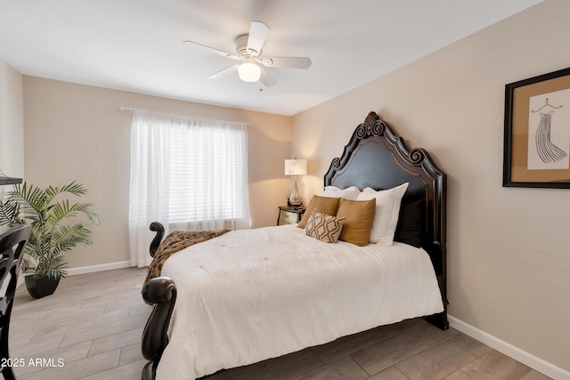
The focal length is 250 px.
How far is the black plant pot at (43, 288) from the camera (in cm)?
263.1
